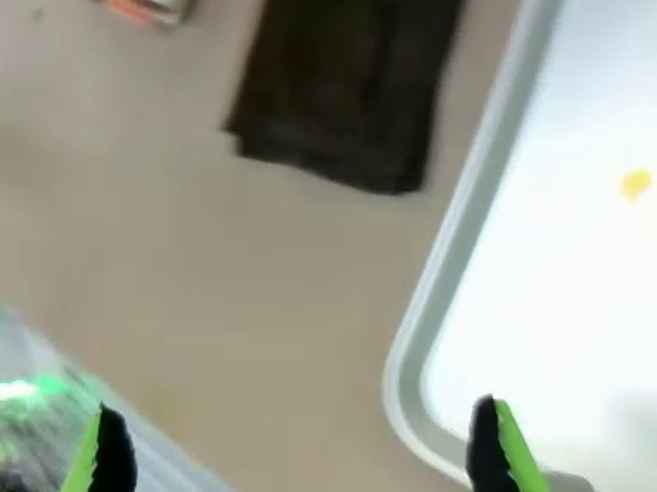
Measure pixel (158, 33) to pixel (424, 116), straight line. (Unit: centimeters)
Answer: Somewhere around 27.7 cm.
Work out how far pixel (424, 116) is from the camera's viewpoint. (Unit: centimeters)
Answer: 40.2 cm from the camera.
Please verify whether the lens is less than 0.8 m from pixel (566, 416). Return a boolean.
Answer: true
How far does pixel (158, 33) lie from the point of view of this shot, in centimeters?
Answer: Roughly 53.7 cm.
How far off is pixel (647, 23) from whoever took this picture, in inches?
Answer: Close to 13.3 in.
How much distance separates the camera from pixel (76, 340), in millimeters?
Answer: Close to 560 mm.
